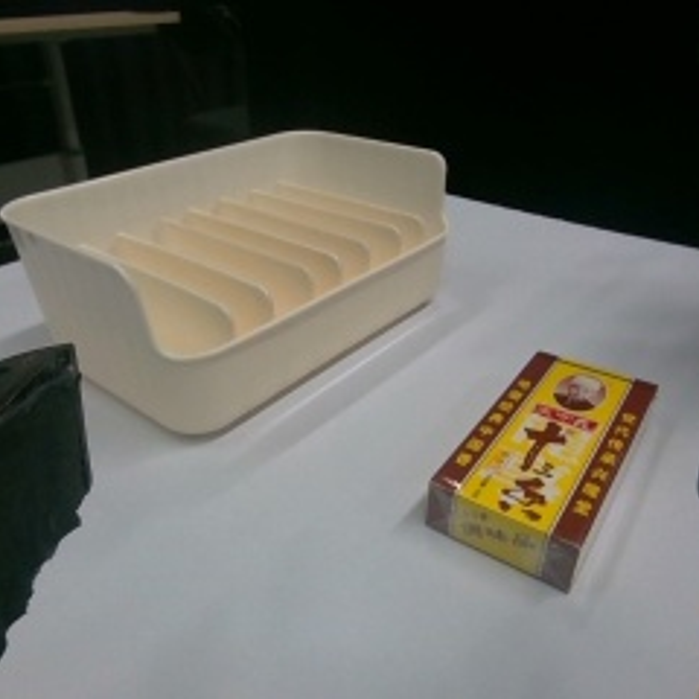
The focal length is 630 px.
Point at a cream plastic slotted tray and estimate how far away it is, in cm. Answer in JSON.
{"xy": [170, 301], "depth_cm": 31.0}
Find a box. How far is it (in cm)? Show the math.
Position in the image: (522, 487)
Edge pixels: (476, 429), (609, 488)
Span in pixels = √((609 − 476)² + (488 − 429)²) = 145 px
Actual span ≈ 5.6 cm
Distance from the camera = focal length × actual span ÷ span in pixels = 630 × 5.6 ÷ 145 = 24.3 cm
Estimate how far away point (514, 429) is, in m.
0.269
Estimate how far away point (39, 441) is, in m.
0.072
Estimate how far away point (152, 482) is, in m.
0.277
